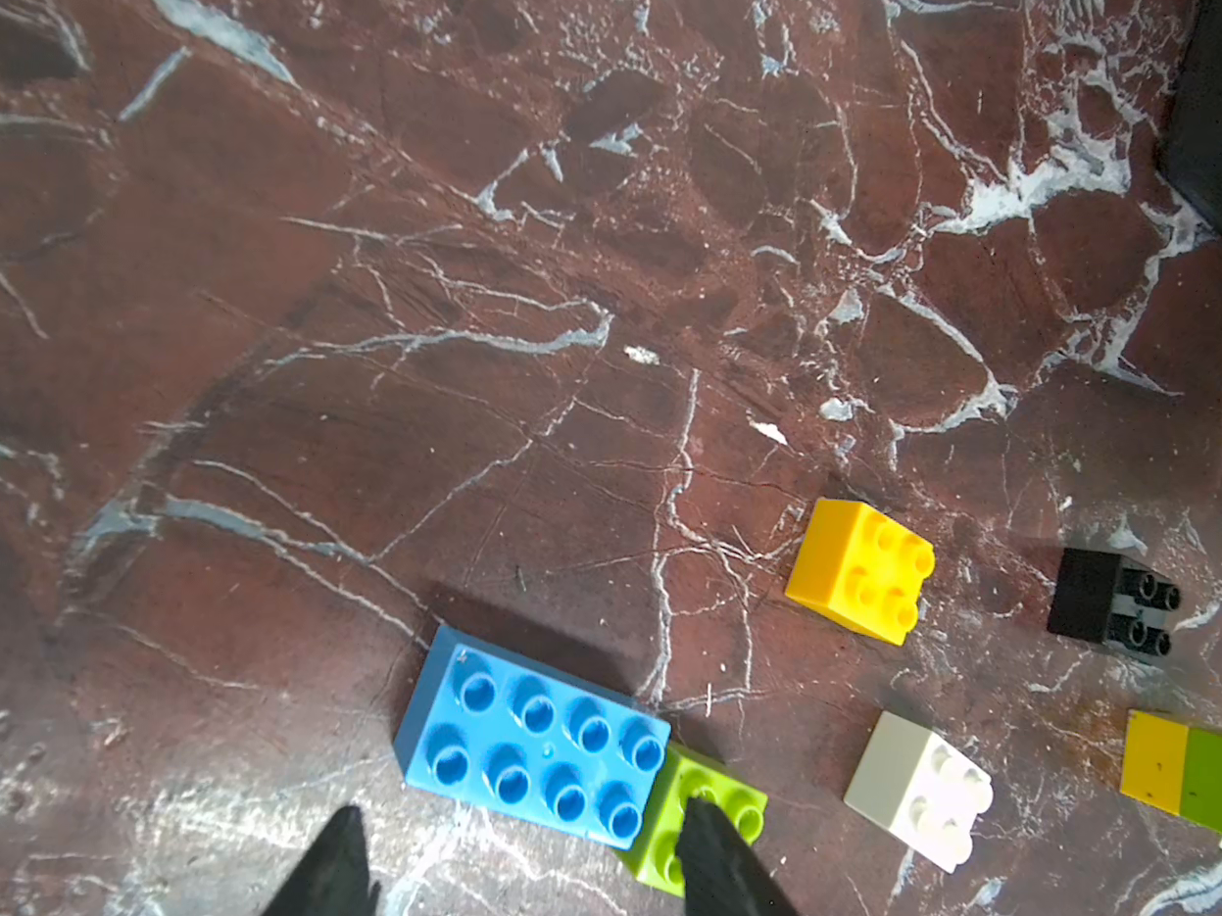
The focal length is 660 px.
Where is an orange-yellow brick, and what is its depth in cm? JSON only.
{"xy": [862, 565], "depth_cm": 19.4}
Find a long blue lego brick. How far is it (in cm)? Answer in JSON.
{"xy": [529, 745], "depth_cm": 15.9}
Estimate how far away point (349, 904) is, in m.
0.083
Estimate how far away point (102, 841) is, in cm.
14.6
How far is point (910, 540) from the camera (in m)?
0.200
